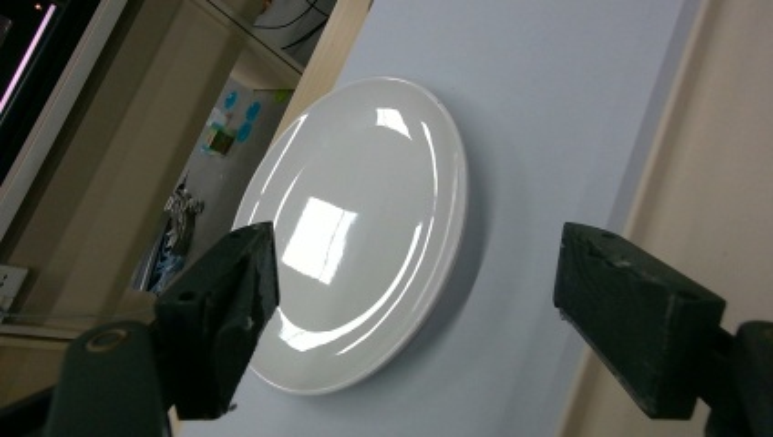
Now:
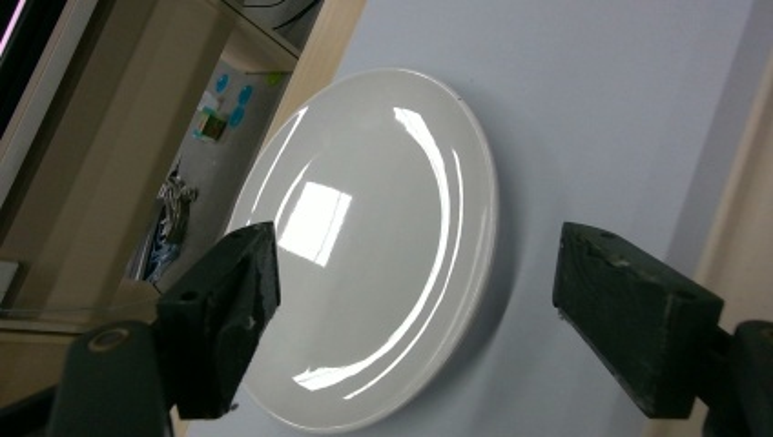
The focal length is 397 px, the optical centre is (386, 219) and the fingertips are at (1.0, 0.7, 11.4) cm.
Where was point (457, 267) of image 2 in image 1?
[427, 255]
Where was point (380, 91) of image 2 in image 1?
[372, 98]
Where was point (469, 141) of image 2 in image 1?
[446, 141]
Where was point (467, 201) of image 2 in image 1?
[440, 196]
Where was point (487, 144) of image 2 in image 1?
[462, 143]
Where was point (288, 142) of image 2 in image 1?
[290, 145]
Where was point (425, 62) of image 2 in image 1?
[416, 73]
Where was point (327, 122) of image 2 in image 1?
[324, 127]
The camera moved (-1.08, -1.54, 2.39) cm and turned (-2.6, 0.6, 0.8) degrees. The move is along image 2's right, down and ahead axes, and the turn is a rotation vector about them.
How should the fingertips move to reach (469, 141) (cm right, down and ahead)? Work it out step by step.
Same point in image 1: (446, 141)
Lens distortion: small
With the camera's turn undone = (446, 141) rotated by (2.6, -0.6, -0.8) degrees = (441, 121)
Disparity in x = 441 - 469 = -28 px
Pixels from centre = 441 - 386 = 55 px
Depth = (focal length · move right - pixels from centre · move ahead) / disparity = (397 · (-1.08) - 55 · 2.39) / (-28) = (-428.76 - 131.45) / (-28) = -560.21 / (-28) = 20.0 cm
Right of the camera = (x - centre x) · depth / focal length = (469 - 386) · 20.0 / 397 = 4.2 cm
Down from the camera = (y - centre y) · depth / focal length = (141 - 219) · 20.0 / 397 = -3.9 cm
Offset = (right, down, depth) - fingertips = (4.2, -3.9, 20.0) - (1.0, 0.7, 11.4) = (3.2, -4.6, 8.6) cm
If I closed now, would that point be between the fingertips? no
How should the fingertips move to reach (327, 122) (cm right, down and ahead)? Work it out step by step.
Same point in image 1: (324, 127)
Lens distortion: small, but the parallax is too slight for a reliable depth
Depth by eye ≈ 26.4 cm
Right of the camera = (x - centre x) · depth / focal length = (327 - 386) · 26.4 / 397 = -3.9 cm
Down from the camera = (y - centre y) · depth / focal length = (122 - 219) · 26.4 / 397 = -6.5 cm
Offset = (right, down, depth) - fingertips = (-3.9, -6.5, 26.4) - (1.0, 0.7, 11.4) = (-4.9, -7.2, 15.0) cm
If I closed now, would that point be between the fingertips? no
